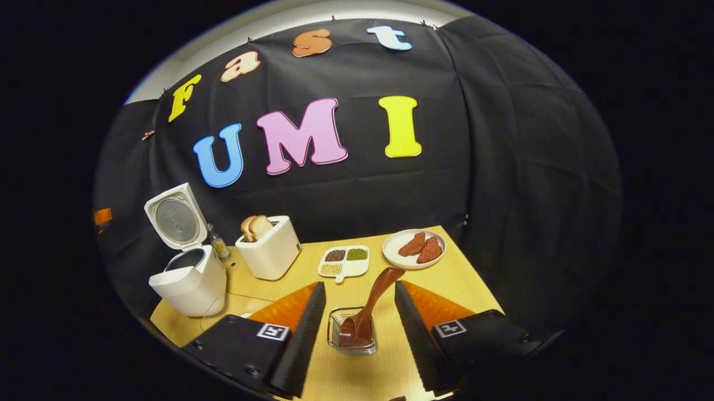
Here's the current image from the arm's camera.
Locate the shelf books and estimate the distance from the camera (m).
Not visible

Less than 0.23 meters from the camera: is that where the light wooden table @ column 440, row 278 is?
No

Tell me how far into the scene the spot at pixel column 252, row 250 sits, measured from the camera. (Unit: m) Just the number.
0.446

